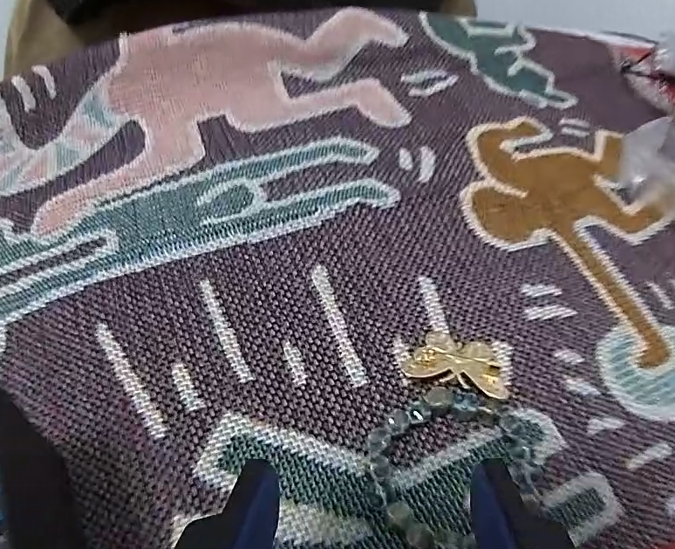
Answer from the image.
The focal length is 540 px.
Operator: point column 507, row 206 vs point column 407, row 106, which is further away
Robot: Point column 407, row 106
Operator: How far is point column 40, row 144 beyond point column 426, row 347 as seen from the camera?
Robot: Around 92mm
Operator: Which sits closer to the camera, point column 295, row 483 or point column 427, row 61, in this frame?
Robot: Point column 295, row 483
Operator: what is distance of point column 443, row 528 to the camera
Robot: Around 161mm
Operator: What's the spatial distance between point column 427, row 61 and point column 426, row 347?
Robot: Around 248mm
